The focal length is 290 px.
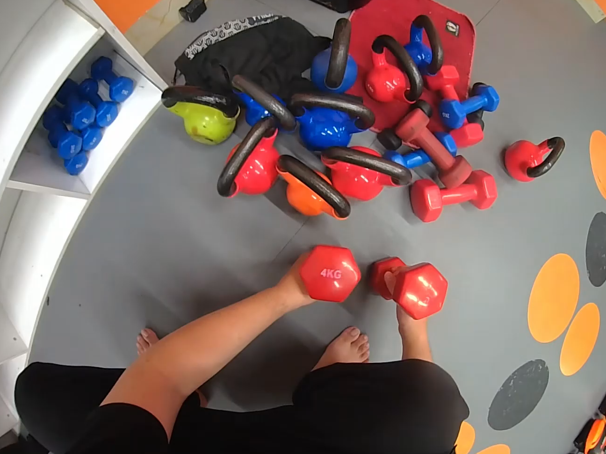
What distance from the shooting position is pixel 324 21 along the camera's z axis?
63.4cm

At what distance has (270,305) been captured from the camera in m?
0.41

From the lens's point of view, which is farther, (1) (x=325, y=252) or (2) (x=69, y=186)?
(2) (x=69, y=186)

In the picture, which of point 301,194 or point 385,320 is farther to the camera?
point 385,320

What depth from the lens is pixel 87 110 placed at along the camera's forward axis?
51.4 cm

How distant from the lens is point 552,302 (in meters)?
0.61

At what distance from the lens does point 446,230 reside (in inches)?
25.33

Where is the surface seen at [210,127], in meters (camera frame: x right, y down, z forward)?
(-0.191, -0.203, 0.543)

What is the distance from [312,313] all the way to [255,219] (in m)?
0.24

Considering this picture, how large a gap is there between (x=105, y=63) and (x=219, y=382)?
94.2cm

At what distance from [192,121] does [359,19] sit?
534 mm

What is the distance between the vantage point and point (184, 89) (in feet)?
1.53

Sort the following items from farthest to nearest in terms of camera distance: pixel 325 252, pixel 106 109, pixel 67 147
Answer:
pixel 106 109
pixel 67 147
pixel 325 252

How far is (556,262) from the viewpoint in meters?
0.58

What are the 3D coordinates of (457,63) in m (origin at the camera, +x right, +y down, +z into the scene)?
(0.441, -0.477, 0.646)

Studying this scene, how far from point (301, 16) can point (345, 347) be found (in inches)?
33.61

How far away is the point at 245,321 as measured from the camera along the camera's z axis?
37.5 cm

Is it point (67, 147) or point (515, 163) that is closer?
point (67, 147)

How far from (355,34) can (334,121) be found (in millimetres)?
325

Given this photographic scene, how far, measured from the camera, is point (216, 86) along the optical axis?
0.56 meters

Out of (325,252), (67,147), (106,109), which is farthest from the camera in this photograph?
(106,109)

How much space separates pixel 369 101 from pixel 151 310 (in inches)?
28.83

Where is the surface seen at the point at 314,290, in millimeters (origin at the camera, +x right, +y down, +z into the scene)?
(17, 95, 427)
